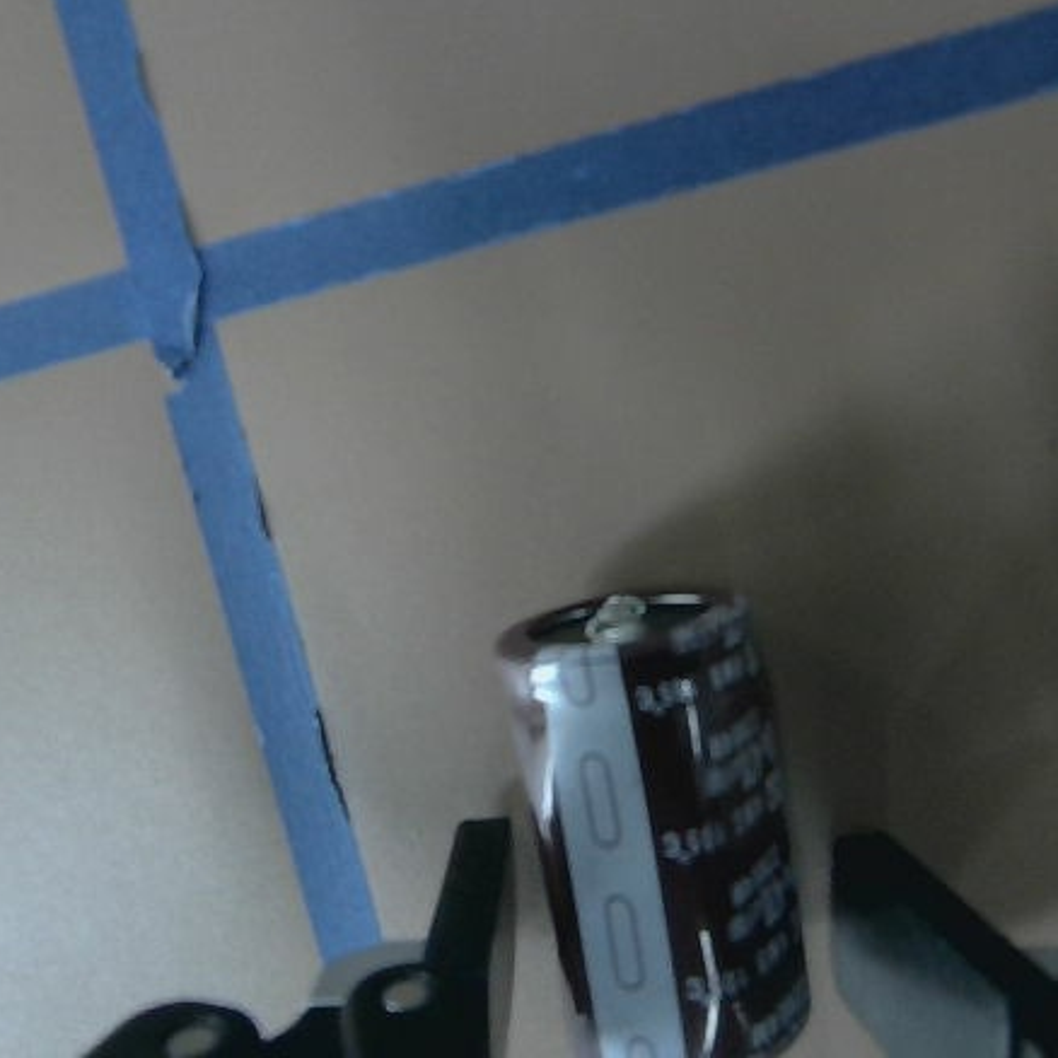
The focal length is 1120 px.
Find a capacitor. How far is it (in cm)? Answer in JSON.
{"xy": [646, 737], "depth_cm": 11.7}
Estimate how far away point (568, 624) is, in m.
0.135
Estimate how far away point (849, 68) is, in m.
0.135
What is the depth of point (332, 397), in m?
0.150
